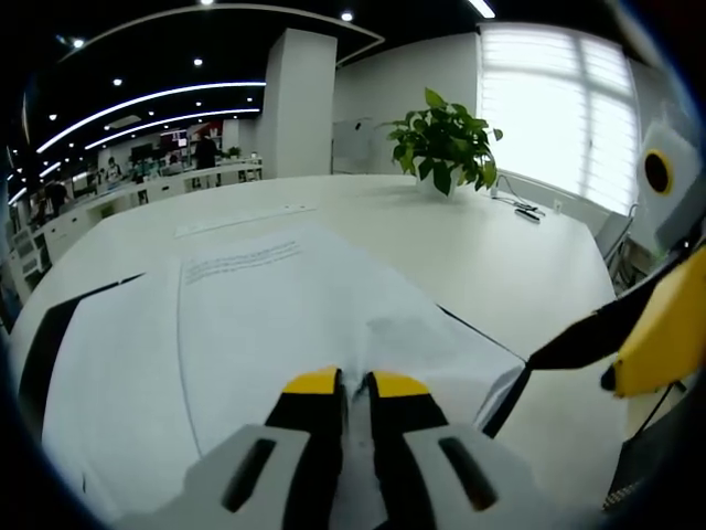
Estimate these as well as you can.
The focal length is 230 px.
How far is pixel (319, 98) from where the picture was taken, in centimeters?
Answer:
Looks like 229.6 cm.
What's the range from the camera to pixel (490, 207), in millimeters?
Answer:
Depth: 707 mm.
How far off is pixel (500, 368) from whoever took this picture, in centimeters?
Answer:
Estimated at 11.6 cm.
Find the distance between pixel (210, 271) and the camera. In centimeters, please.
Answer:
About 20.5 cm from the camera.
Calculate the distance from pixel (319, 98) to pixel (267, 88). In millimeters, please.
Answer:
They're about 754 mm apart.
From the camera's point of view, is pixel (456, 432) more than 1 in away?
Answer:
yes
